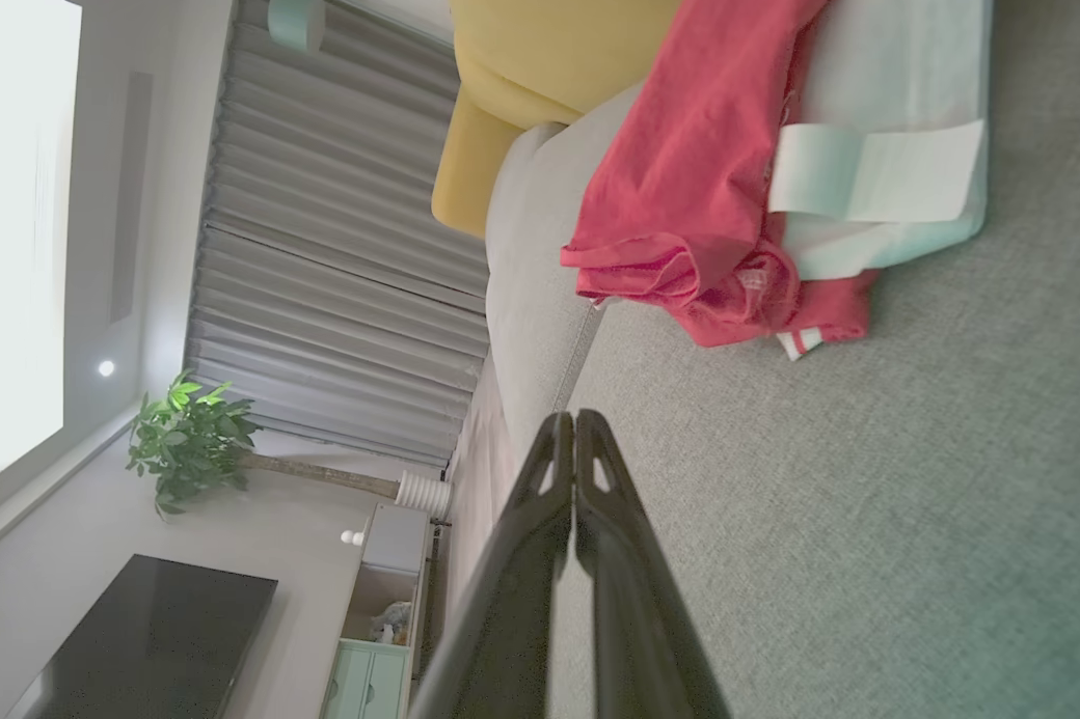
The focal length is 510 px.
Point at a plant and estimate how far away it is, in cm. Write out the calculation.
Pixel: (183, 439)
Opposite edges: (179, 510), (201, 384)
Apparent span = √((201 - 179)² + (510 - 384)²) = 128 px
Physical span ≈ 78.2 cm
Depth = focal length × physical span / apparent span = 510 × 78.2 / 128 = 311.6 cm
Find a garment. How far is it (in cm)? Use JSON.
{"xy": [734, 178], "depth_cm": 16.6}
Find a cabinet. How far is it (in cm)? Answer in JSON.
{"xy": [380, 595], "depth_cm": 276.4}
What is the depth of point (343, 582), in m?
2.90
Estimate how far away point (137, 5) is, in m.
2.48
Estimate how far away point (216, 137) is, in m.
3.09
